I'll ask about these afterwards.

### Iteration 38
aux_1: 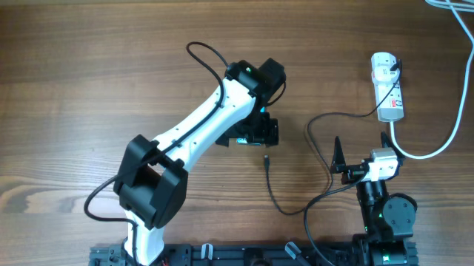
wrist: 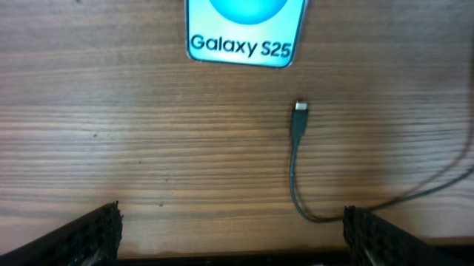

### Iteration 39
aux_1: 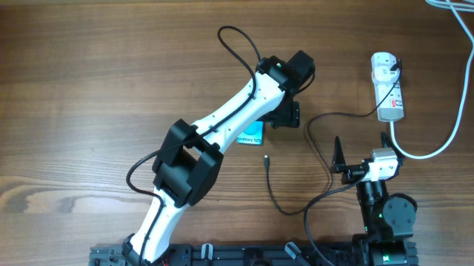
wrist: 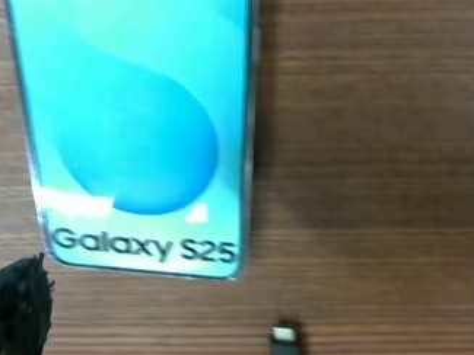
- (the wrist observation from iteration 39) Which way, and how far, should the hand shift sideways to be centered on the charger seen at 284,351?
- Right by 0.3 cm.
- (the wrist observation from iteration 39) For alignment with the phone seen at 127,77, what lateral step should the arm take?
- Left by 4.3 cm.
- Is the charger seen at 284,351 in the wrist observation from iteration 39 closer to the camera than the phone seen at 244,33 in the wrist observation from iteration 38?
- No.
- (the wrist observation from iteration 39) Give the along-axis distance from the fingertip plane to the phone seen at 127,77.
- 5.7 cm.
